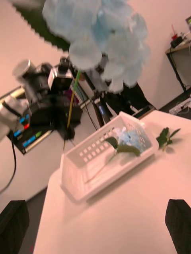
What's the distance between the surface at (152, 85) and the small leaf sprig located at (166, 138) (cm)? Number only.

196

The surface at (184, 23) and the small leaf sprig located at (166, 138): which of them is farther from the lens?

surface at (184, 23)

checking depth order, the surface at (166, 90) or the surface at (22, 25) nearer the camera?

surface at (22, 25)

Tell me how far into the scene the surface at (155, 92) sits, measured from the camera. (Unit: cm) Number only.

234

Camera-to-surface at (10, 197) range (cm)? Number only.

261

